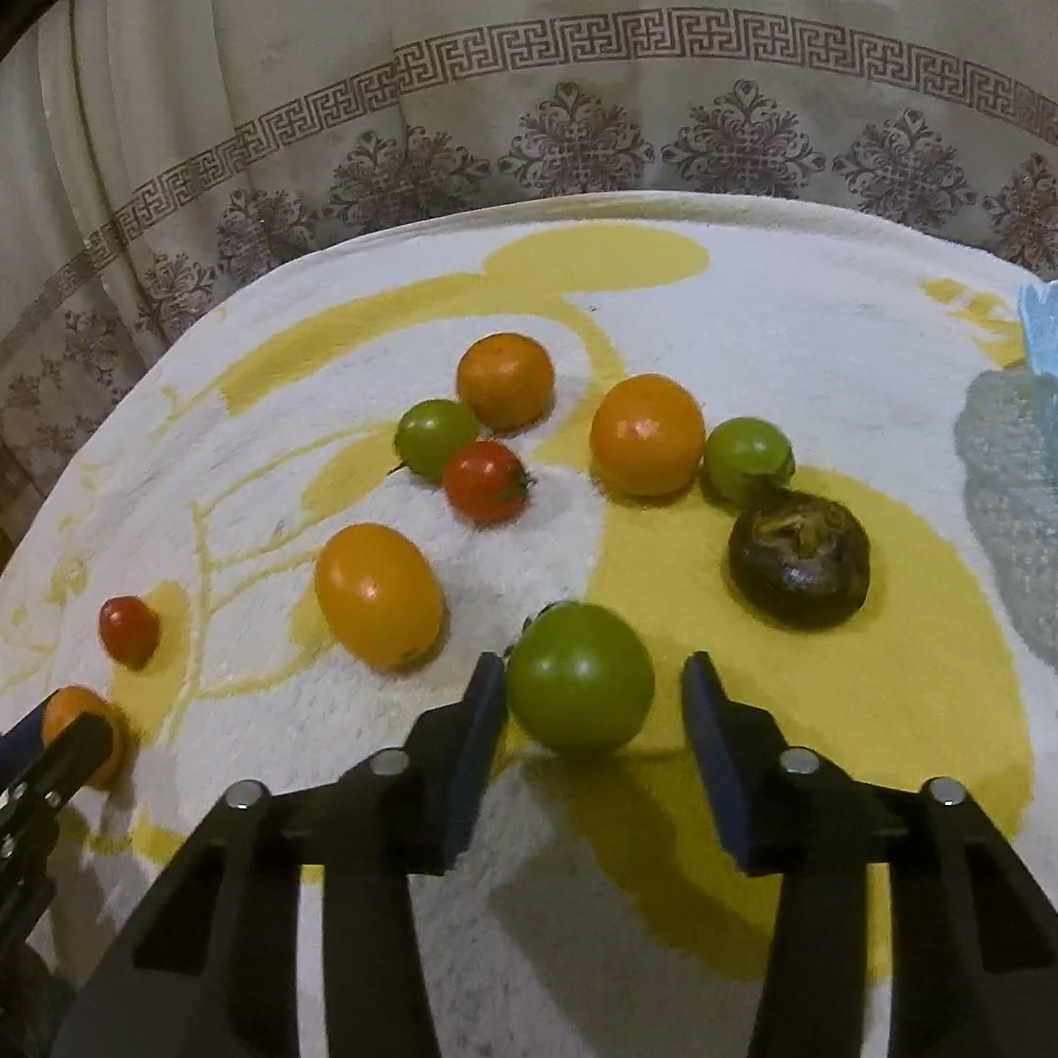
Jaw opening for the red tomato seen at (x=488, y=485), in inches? It's about 1.1 inches across.
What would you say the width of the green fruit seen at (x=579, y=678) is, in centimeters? Somewhere near 3.3 centimeters.
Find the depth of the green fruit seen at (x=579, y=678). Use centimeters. Somewhere near 10.3 centimeters.
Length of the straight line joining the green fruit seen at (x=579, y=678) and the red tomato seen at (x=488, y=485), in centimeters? The distance is about 7.4 centimeters.
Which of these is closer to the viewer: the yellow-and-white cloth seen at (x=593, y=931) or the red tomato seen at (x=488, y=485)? Closer: the yellow-and-white cloth
